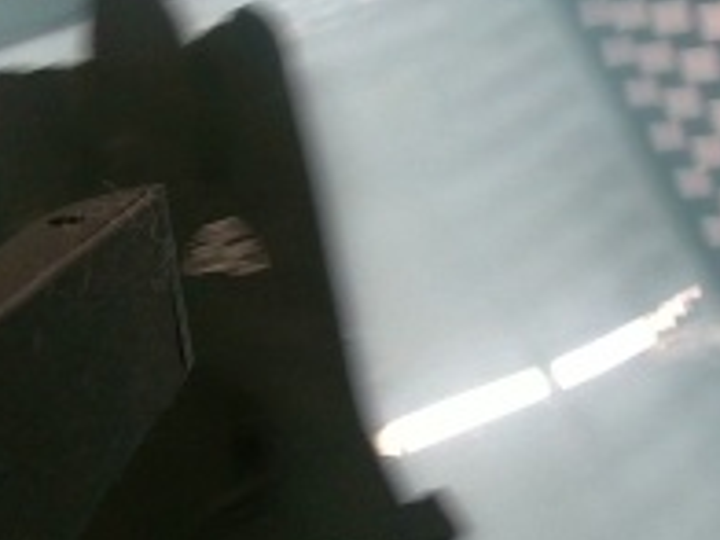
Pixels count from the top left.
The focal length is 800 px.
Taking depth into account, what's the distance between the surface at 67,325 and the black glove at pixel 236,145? Approximately 13.5 centimetres
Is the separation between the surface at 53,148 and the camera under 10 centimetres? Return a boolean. False
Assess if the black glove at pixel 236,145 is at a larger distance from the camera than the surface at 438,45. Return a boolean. False
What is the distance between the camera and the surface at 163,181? Approximately 19.5 centimetres
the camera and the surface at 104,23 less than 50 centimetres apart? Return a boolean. True
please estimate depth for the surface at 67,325 Approximately 7.3 centimetres
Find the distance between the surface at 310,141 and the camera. Approximately 21.0 centimetres
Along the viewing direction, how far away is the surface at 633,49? Approximately 20.1 centimetres
